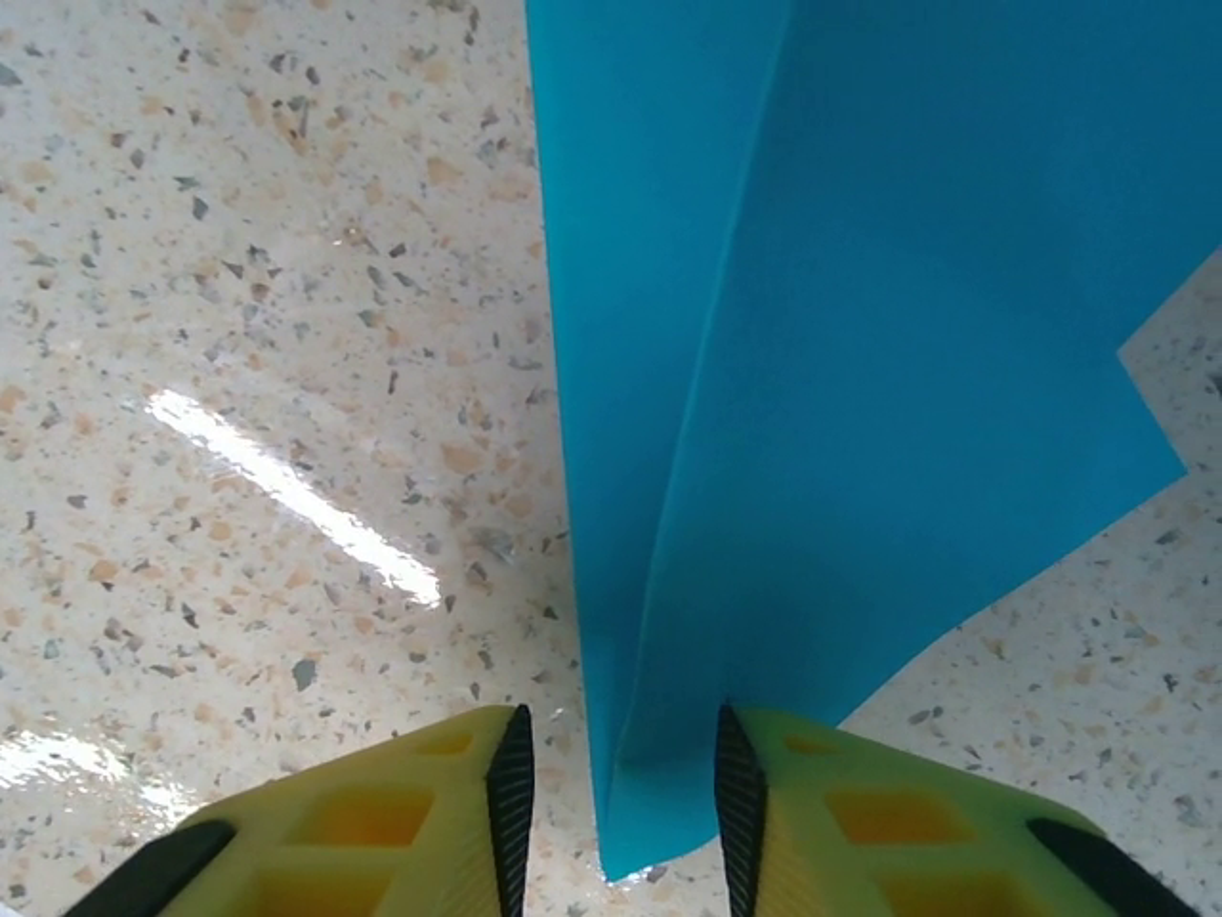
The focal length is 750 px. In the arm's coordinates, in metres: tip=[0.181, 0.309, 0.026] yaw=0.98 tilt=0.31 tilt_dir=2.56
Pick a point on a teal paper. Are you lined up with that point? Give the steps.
Teal paper: at (863, 237)
Where the gripper would land: (624, 690)
Offset right in the image ≈ 0.032 m
Offset up in the image ≈ 0.062 m
Image right, in the arm's axes = (cos(yaw), sin(yaw)) = (cos(0.98), sin(0.98)) = (0.557, 0.830)
Image up, in the arm's axes = (-sin(yaw), cos(yaw)) = (-0.830, 0.557)
Move = offset right × image right + offset up × image up = 0.032 × (0.557, 0.830) + 0.062 × (-0.830, 0.557) = (-0.034, 0.061) m
New position = tip + move = (0.181, 0.309) + (-0.034, 0.061) = (0.147, 0.370) m
Distance to move = √((-0.034)² + 0.061²) = 0.070 m
Lined up (within 0.02 m)? 0.070 ≥ 0.02, so no
